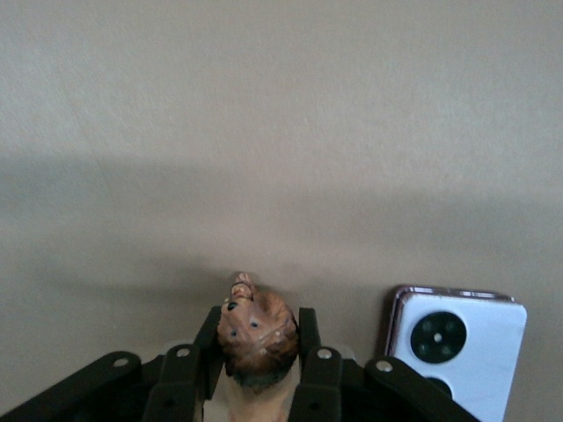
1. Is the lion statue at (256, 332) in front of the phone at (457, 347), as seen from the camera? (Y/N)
Y
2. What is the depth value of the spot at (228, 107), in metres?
0.174 metres
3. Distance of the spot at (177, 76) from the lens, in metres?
0.170 metres
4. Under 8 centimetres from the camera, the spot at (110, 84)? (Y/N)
N
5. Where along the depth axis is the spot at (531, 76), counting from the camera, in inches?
7.1 inches
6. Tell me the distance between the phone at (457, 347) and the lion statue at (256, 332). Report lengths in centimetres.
12.4 centimetres
